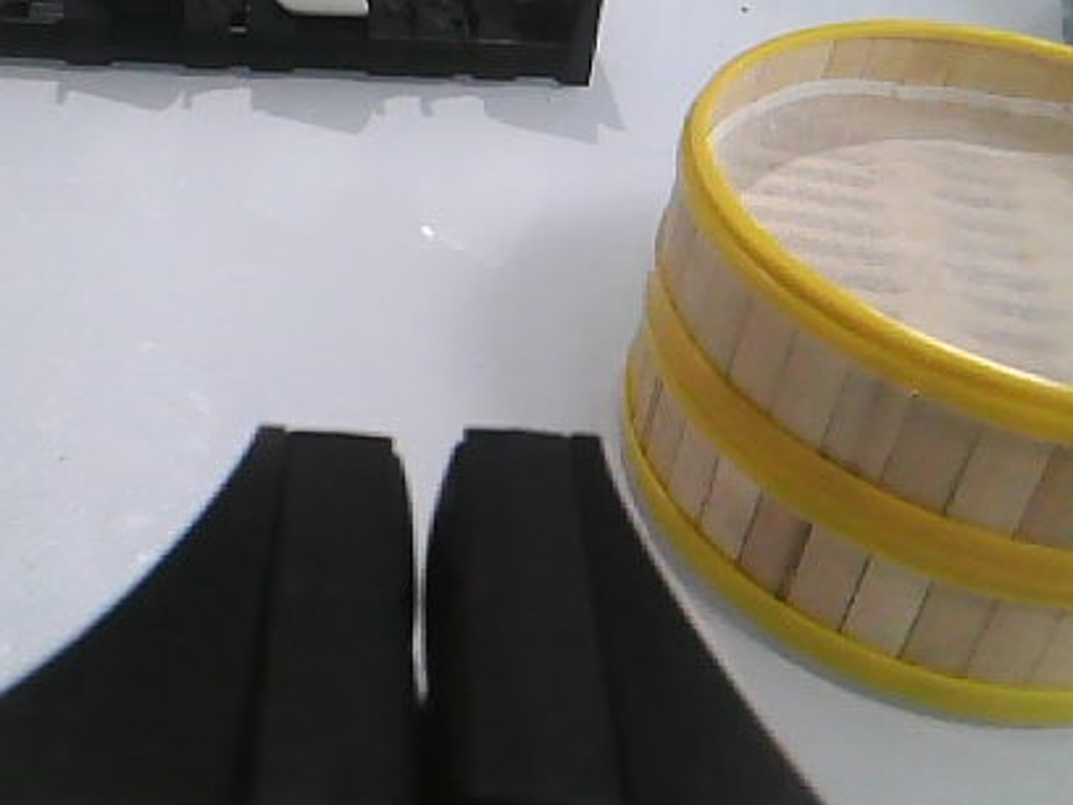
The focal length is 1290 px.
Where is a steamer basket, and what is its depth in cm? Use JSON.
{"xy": [942, 377], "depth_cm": 33.3}
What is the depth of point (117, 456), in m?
0.46
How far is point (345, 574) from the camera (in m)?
0.09
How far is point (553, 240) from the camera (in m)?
0.58
